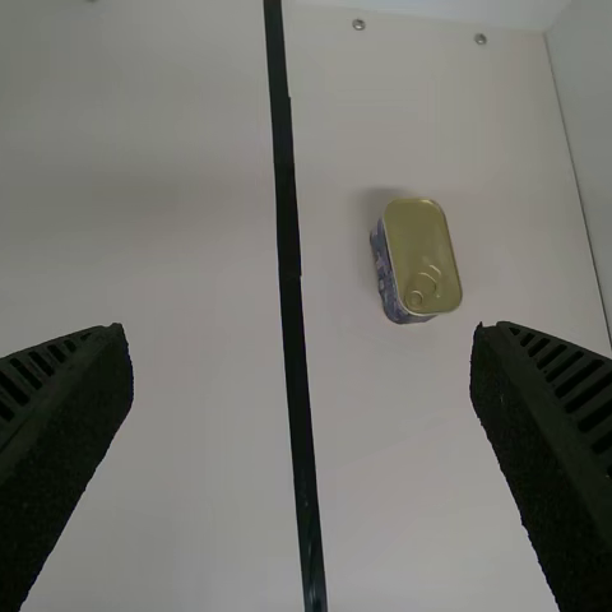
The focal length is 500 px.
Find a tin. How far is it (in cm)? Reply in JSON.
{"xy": [421, 256], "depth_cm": 40.8}
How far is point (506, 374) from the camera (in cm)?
9.4
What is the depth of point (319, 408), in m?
0.404
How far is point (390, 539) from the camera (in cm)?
39.0
